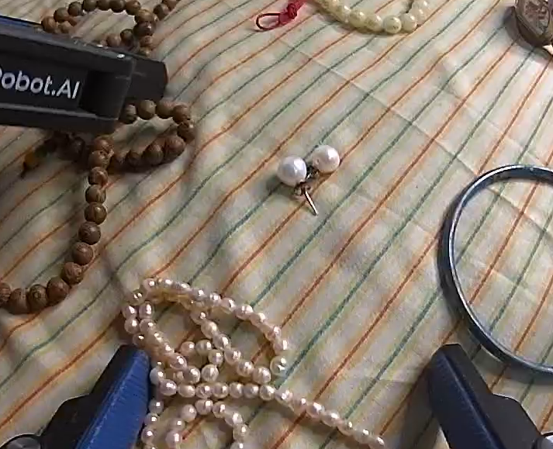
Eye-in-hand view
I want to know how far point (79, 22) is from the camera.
18.5 cm
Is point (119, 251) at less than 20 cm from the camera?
yes
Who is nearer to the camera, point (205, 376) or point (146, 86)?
point (205, 376)
